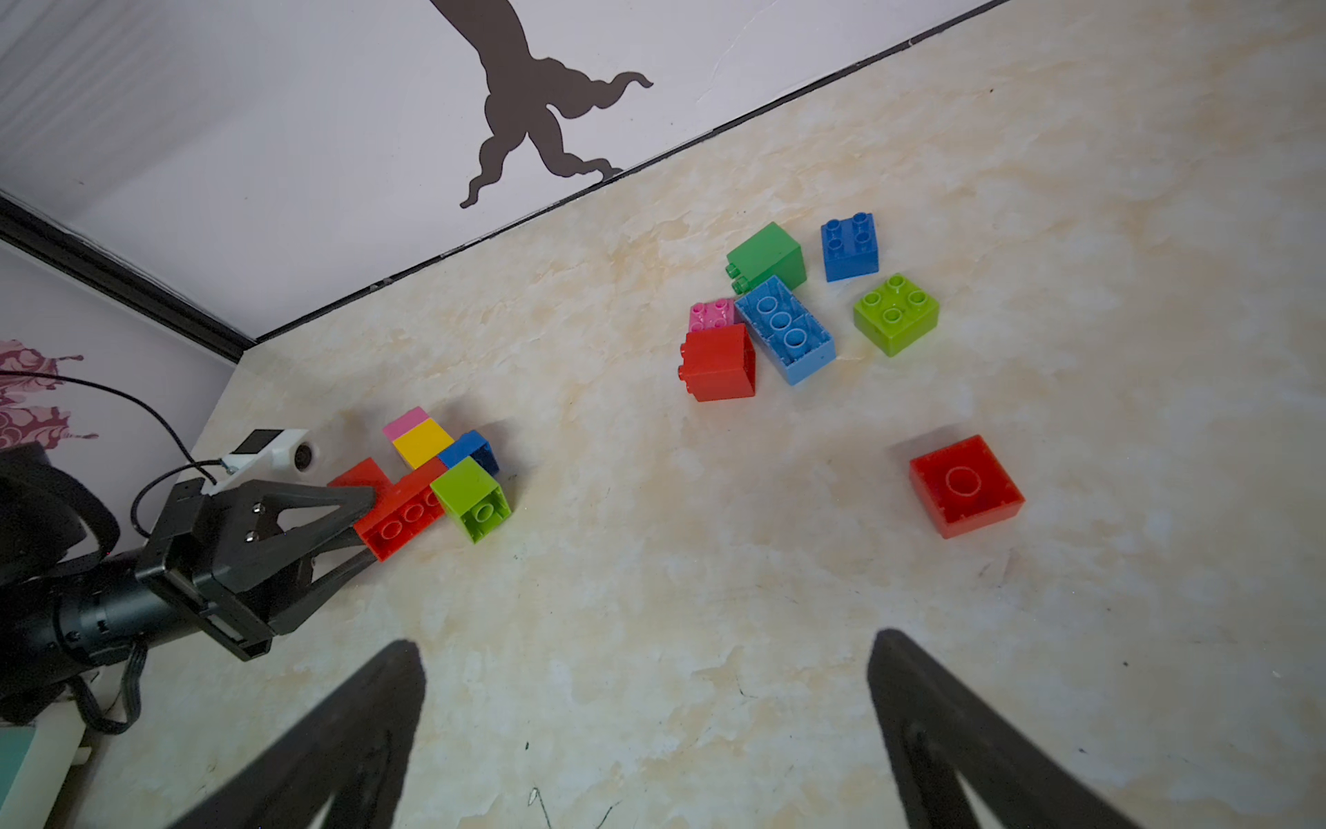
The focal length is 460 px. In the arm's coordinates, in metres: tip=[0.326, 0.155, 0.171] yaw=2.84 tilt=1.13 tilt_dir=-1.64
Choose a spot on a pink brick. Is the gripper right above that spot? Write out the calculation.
Pink brick: pixel (711, 315)
Going straight down, the gripper lands at: (799, 713)
Error right in the picture ≈ -0.015 m
Error up in the picture ≈ 0.214 m
Picture right, in the arm's axes = (cos(yaw), sin(yaw)) = (cos(2.84), sin(2.84)) = (-0.955, 0.297)
Picture up, in the arm's axes = (-sin(yaw), cos(yaw)) = (-0.297, -0.955)
Move = error right · picture right + error up · picture up = -0.015 · (-0.955, 0.297) + 0.214 · (-0.297, -0.955) = (-0.049, -0.209) m
Target = tip + move = (0.326, 0.155) + (-0.049, -0.209) = (0.277, -0.054) m
Length of the move = √((-0.049)² + (-0.209)²) = 0.215 m
Lined up (within 0.02 m)? 0.215 ≥ 0.02, so no
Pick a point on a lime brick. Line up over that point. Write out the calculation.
Lime brick: pixel (895, 312)
Going straight down, the gripper lands at: (799, 713)
Error right in the picture ≈ 0.089 m
Error up in the picture ≈ 0.174 m
Picture right, in the arm's axes = (cos(yaw), sin(yaw)) = (cos(2.84), sin(2.84)) = (-0.955, 0.297)
Picture up, in the arm's axes = (-sin(yaw), cos(yaw)) = (-0.297, -0.955)
Move = error right · picture right + error up · picture up = 0.089 · (-0.955, 0.297) + 0.174 · (-0.297, -0.955) = (-0.137, -0.140) m
Target = tip + move = (0.326, 0.155) + (-0.137, -0.140) = (0.189, 0.015) m
Length of the move = √((-0.137)² + (-0.140)²) = 0.196 m
Lined up before moving (within 0.02 m)? 0.196 ≥ 0.02, so no
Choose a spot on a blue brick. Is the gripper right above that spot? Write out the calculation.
Blue brick: pixel (789, 332)
Going straight down, the gripper lands at: (799, 713)
Error right in the picture ≈ 0.032 m (measured in the arm's xy plane; from this camera angle, the point appears left of the landing spot)
Error up in the picture ≈ 0.181 m
Picture right, in the arm's axes = (cos(yaw), sin(yaw)) = (cos(2.84), sin(2.84)) = (-0.955, 0.297)
Picture up, in the arm's axes = (-sin(yaw), cos(yaw)) = (-0.297, -0.955)
Move = error right · picture right + error up · picture up = 0.032 · (-0.955, 0.297) + 0.181 · (-0.297, -0.955) = (-0.084, -0.163) m
Target = tip + move = (0.326, 0.155) + (-0.084, -0.163) = (0.242, -0.008) m
Length of the move = √((-0.084)² + (-0.163)²) = 0.183 m
Lined up (within 0.02 m)? 0.183 ≥ 0.02, so no
